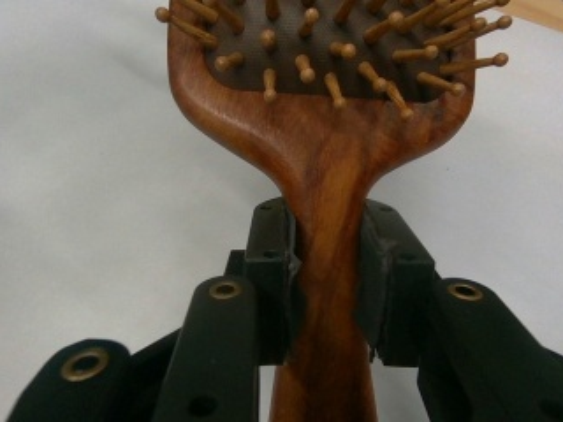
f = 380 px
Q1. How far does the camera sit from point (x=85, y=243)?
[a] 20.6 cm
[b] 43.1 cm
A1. [a]

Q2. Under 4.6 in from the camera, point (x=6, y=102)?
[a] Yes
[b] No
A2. [b]

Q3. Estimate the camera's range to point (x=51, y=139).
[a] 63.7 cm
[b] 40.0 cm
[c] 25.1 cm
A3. [c]

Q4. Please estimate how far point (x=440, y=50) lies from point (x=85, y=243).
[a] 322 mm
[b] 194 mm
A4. [b]

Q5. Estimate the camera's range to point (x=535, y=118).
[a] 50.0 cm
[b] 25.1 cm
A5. [b]

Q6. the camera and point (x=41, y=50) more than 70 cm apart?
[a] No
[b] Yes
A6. [a]

